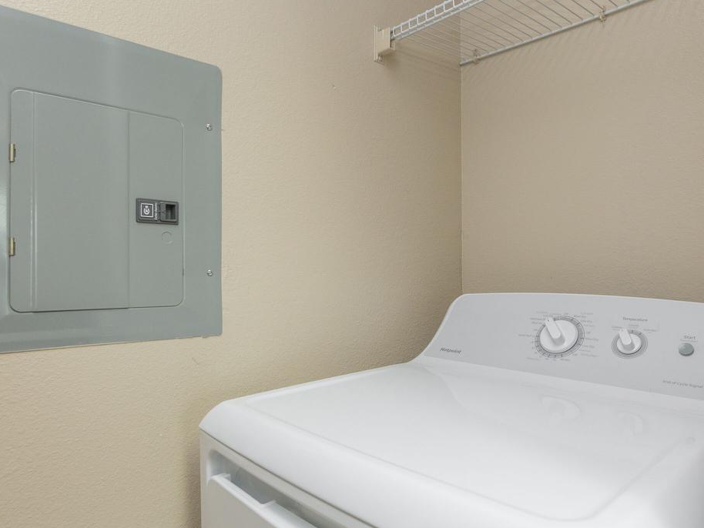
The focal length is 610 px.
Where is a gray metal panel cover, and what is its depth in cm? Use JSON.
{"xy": [95, 118], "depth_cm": 86.1}
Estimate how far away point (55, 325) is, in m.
0.828
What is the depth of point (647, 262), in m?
1.143
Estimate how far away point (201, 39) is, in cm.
97.6
